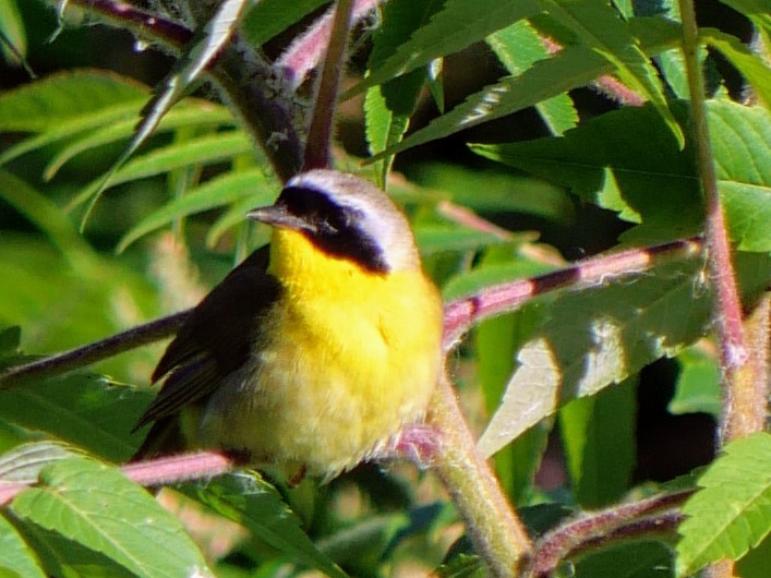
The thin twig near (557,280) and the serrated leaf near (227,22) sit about 9 cm from each other.
